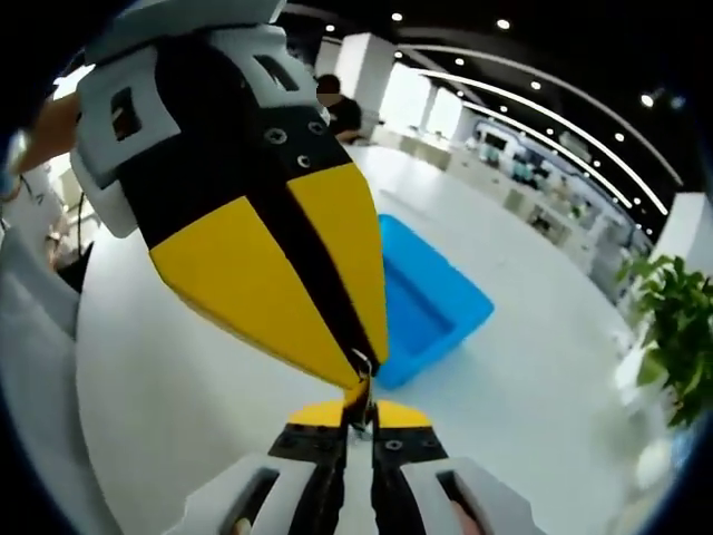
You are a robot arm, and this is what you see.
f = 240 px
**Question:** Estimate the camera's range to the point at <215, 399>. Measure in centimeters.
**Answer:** Around 13.4 cm.

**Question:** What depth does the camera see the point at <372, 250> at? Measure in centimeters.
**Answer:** That's 5.3 cm.

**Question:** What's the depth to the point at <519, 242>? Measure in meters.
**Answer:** Roughly 0.525 m from the viewpoint.

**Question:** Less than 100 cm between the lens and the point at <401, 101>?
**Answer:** no

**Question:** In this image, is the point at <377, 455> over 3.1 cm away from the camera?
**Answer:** yes

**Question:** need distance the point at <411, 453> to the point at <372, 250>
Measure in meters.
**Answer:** It's about 0.063 m.

